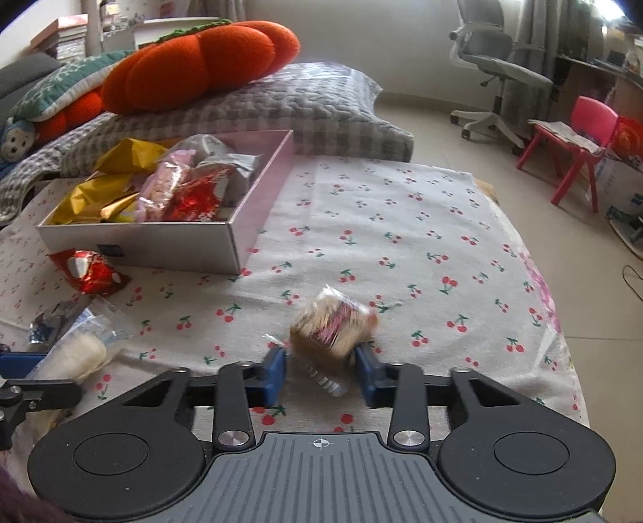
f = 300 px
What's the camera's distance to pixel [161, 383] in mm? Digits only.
77
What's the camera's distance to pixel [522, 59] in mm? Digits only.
1202
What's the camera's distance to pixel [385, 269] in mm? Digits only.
219
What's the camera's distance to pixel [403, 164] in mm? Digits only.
352
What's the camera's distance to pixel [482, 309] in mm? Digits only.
191
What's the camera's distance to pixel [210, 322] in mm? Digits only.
186
